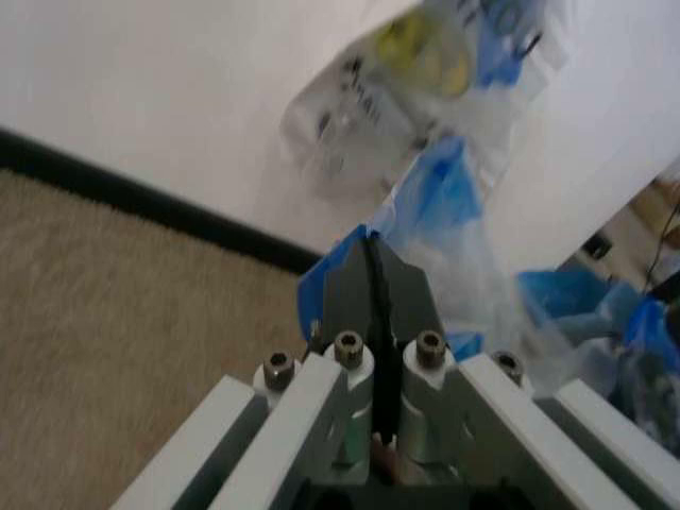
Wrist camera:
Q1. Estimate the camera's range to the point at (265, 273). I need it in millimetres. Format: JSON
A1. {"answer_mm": 587}

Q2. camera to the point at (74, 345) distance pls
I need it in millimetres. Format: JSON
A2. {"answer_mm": 396}

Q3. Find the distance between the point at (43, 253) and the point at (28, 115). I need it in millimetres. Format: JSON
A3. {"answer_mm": 128}

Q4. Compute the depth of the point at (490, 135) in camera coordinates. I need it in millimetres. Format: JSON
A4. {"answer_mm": 451}

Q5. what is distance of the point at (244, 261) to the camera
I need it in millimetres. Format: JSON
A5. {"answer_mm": 575}

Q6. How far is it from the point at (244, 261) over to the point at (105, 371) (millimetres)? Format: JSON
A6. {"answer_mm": 231}

